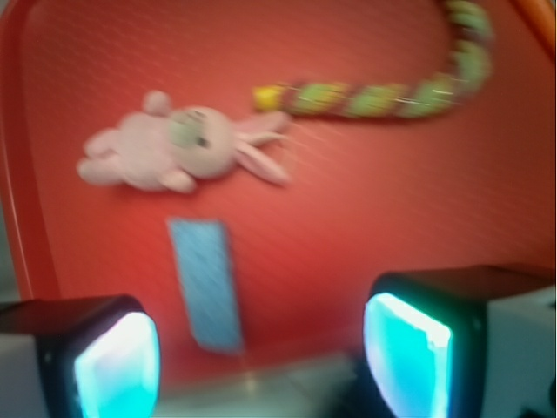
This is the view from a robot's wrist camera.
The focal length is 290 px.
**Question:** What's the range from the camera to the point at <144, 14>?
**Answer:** 17.7 cm.

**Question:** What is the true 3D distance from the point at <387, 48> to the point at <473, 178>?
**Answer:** 9.2 cm.

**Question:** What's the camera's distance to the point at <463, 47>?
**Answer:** 16.0 cm.

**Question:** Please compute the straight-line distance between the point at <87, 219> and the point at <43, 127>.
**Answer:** 7.2 cm.

